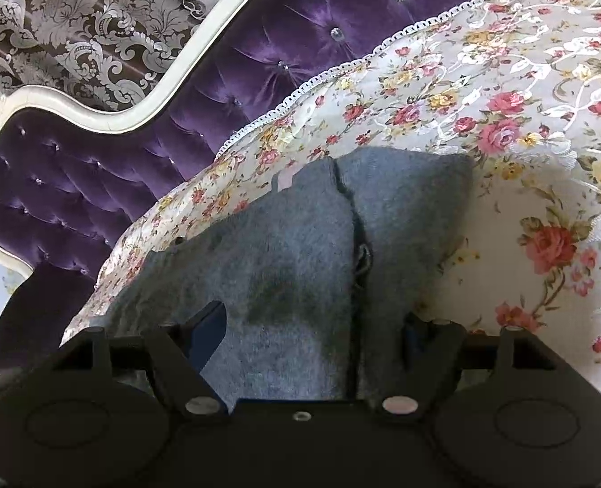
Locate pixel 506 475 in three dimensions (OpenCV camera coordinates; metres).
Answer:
(0.032, 0.037, 0.035)

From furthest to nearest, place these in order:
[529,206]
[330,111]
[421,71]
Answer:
1. [330,111]
2. [421,71]
3. [529,206]

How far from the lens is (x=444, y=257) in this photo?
0.135 meters

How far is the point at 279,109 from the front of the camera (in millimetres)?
414

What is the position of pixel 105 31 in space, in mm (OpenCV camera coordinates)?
(-351, -375, 432)

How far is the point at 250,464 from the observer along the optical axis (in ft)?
0.148

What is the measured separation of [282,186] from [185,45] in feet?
1.141

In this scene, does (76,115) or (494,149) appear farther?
(76,115)

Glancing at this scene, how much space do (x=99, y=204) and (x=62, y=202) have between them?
4.16 inches

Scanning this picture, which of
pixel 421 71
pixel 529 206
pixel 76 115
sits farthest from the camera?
pixel 76 115

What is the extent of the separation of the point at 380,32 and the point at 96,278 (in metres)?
0.763

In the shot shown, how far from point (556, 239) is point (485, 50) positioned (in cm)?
17.9

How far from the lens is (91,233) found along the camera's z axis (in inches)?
26.04

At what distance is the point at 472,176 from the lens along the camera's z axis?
0.485ft

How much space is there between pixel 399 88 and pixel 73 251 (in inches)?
29.82

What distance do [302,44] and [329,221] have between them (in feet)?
1.024

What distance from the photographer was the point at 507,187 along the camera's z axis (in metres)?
0.129

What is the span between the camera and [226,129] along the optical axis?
0.482m

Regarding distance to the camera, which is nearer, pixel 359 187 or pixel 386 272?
pixel 386 272

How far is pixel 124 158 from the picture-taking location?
22.56 inches

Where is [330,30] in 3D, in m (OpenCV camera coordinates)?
(0.036, -0.257, 0.344)

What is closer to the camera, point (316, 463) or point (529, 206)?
point (316, 463)

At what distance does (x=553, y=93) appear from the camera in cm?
13.1
